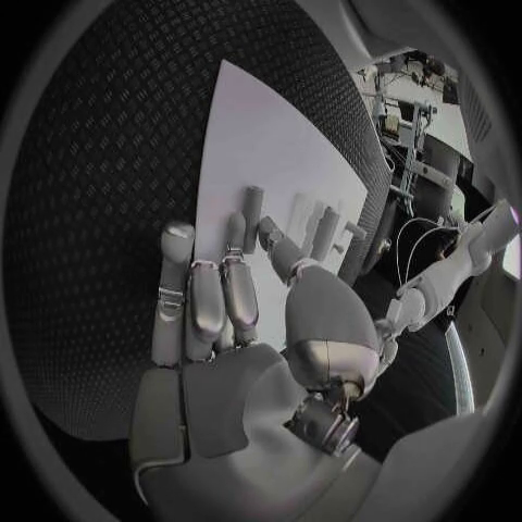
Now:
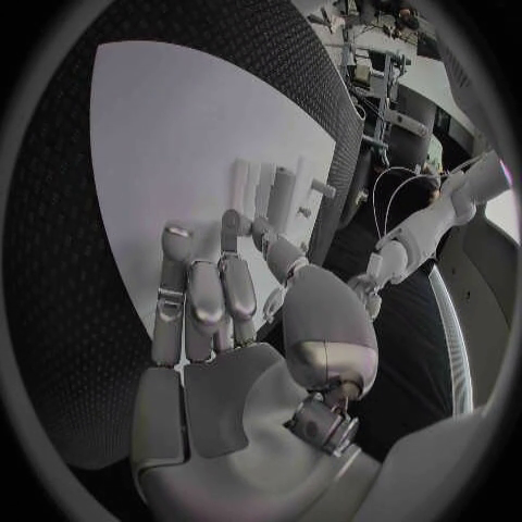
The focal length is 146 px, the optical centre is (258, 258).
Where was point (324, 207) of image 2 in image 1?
[351, 250]
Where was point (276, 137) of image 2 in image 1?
[324, 179]
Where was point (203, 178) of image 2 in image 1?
[272, 198]
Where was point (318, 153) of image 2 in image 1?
[352, 198]
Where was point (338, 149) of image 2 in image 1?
[368, 196]
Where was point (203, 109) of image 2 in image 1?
[281, 144]
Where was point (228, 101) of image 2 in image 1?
[297, 143]
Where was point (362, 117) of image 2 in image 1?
[391, 169]
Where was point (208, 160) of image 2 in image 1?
[277, 184]
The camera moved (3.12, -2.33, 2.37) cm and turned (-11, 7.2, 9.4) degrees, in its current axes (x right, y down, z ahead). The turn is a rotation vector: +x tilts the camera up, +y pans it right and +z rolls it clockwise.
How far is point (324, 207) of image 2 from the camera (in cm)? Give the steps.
Match in image 1: (351, 250)
Lens distortion: too large to triangulate
Depth ≈ 37.5 cm
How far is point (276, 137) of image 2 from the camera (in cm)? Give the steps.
Match in image 1: (324, 179)
Lens distortion: too large to triangulate
Depth ≈ 14.5 cm
